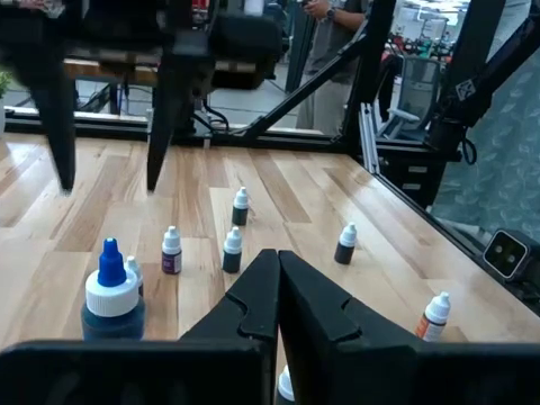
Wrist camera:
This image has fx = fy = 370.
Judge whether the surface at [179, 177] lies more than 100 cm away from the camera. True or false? False
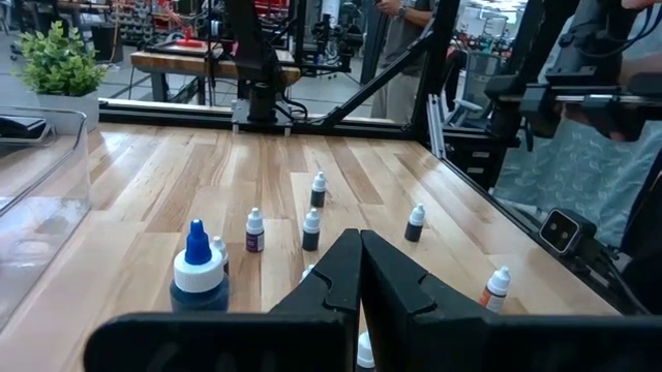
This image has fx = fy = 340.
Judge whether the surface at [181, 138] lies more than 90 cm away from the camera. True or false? False
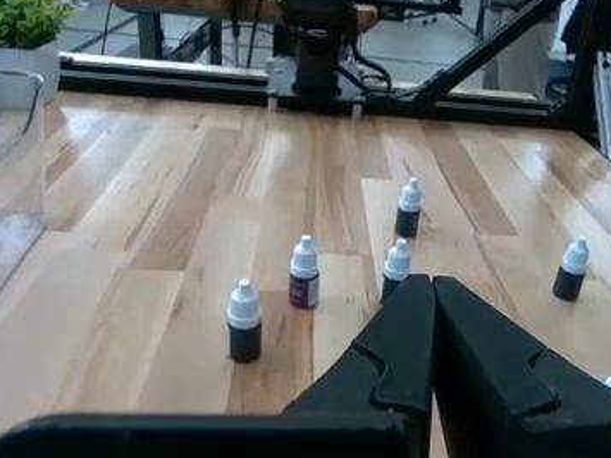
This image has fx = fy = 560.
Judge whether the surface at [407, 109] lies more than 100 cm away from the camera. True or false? False
